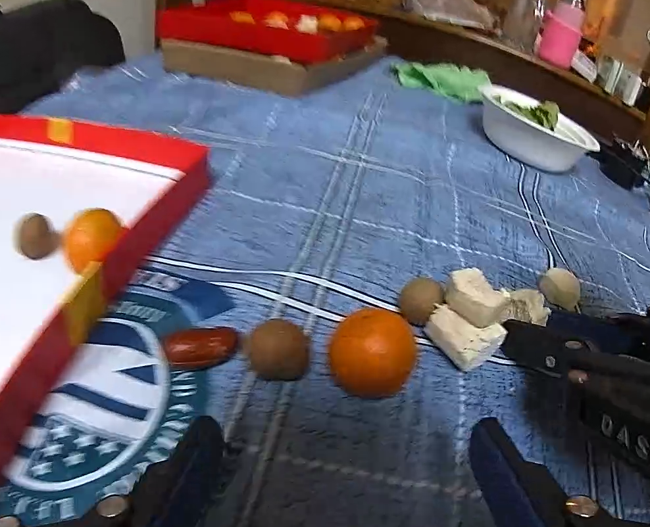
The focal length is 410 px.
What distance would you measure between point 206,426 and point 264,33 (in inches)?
17.12

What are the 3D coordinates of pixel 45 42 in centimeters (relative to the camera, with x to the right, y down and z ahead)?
(-79.8, -67.3, 83.4)

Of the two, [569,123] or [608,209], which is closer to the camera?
[608,209]

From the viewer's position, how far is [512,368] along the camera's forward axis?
0.171 meters

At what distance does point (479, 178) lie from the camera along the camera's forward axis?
1.068ft

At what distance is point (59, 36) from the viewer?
0.863 m

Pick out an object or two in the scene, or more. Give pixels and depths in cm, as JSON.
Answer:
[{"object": "red tray", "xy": [127, 253], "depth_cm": 17.2}, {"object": "blue cloth", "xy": [370, 194], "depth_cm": 27.0}]

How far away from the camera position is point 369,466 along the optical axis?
5.07 inches

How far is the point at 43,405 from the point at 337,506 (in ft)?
0.391

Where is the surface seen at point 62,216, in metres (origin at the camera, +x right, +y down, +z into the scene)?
(-0.154, -0.033, 0.202)

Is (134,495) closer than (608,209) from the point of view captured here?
Yes

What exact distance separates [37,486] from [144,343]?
0.242 feet

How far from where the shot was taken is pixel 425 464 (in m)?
0.132

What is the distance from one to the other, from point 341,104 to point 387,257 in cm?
25.2

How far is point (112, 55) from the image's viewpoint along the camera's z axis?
1.054 m

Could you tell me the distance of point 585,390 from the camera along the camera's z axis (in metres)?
0.097

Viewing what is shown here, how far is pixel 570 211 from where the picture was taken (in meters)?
0.321
